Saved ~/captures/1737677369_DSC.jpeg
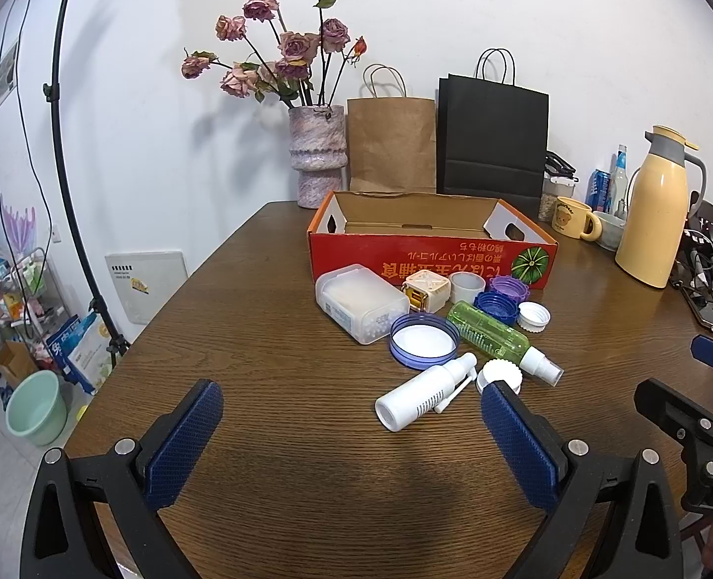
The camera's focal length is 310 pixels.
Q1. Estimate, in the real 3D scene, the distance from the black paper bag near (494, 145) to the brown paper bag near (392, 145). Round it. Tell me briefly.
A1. About 23 cm.

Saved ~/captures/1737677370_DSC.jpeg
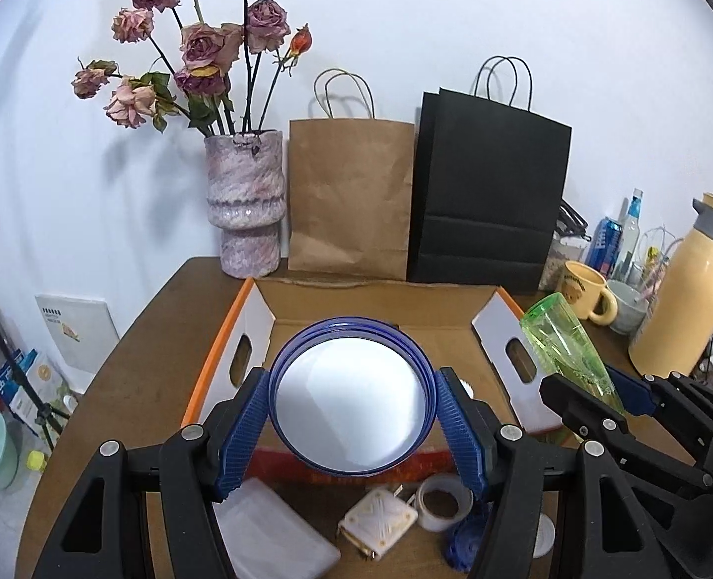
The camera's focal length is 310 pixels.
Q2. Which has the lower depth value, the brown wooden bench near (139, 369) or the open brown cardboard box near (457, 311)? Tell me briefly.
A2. The brown wooden bench, it seems.

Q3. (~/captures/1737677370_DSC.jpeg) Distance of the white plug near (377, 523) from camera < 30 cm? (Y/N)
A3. Y

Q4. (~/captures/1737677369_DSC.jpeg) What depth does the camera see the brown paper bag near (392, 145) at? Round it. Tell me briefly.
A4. 64 cm or so.

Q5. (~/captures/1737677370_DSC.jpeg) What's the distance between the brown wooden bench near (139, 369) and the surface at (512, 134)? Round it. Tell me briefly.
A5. I'd say 61 cm.

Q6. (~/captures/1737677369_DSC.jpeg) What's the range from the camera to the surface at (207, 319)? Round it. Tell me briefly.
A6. I'd say 32 cm.

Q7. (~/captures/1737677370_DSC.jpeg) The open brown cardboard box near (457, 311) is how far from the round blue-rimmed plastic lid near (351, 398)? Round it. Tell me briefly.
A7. It comes to 31 cm.

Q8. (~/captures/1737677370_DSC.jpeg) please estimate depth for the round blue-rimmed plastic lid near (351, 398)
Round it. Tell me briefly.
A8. Depth: 12 cm.

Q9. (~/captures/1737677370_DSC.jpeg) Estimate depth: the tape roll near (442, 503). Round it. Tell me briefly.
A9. I'd estimate 20 cm.

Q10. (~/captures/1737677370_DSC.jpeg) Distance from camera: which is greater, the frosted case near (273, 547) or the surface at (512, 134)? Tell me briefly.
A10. The surface at (512, 134) is more distant.

